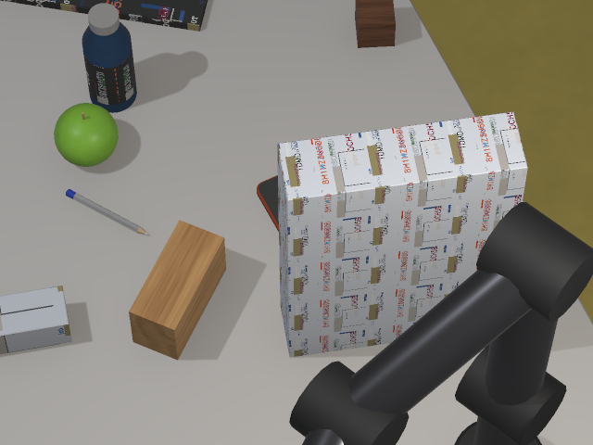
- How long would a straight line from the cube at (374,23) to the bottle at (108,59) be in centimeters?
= 28
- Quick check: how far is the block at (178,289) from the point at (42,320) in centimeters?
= 13
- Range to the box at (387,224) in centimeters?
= 200
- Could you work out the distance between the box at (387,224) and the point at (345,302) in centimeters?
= 14
